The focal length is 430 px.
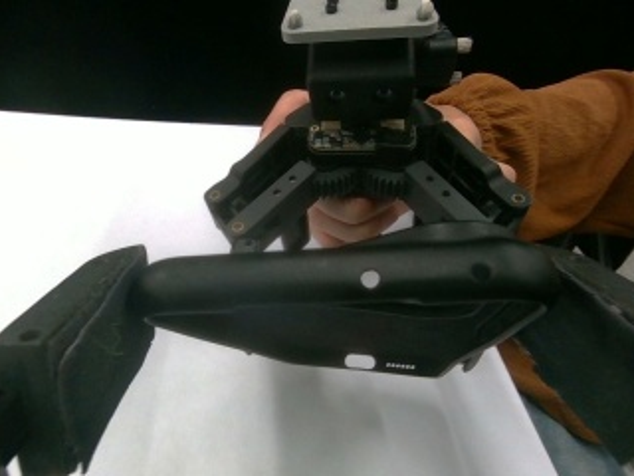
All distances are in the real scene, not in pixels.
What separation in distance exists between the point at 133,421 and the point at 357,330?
0.16 meters

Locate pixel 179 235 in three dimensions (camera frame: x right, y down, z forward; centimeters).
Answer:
(-10.9, -0.2, 33.3)

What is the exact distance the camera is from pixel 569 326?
0.08 m

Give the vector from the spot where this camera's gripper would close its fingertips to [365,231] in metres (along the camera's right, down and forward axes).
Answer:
(0.022, -0.010, 0.115)

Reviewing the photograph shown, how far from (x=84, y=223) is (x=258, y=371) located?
0.644ft

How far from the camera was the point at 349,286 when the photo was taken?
0.253 feet

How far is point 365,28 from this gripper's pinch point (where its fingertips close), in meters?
0.09

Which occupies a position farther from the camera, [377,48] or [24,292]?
[24,292]

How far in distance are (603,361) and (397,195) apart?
0.431 feet

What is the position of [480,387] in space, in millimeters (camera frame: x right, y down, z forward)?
(95, 87, 256)

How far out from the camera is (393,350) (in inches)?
4.29

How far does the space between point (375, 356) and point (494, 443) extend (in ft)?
0.52

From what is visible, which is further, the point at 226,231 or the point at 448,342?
the point at 226,231

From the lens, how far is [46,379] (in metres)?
0.06

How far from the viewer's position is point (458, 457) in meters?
0.22

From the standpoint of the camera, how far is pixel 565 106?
31.6 cm

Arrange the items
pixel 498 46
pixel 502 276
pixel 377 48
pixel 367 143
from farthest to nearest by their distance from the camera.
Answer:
pixel 498 46
pixel 367 143
pixel 377 48
pixel 502 276

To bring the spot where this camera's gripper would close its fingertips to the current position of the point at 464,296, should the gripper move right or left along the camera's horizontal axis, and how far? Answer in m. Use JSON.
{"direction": "right", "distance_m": 0.023}

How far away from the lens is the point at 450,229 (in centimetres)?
8.1

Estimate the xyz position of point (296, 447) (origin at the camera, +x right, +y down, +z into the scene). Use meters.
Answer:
(-0.011, 0.103, 0.210)

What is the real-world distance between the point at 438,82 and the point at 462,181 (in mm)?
44

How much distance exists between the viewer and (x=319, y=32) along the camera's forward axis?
158 millimetres

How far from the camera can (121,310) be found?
80 mm

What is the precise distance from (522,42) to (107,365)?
37.56 inches

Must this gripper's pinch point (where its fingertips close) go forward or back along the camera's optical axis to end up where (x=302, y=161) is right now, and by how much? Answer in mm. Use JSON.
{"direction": "forward", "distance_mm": 86}

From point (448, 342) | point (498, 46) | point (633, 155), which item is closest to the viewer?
point (448, 342)

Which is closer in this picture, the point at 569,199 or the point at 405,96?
the point at 405,96
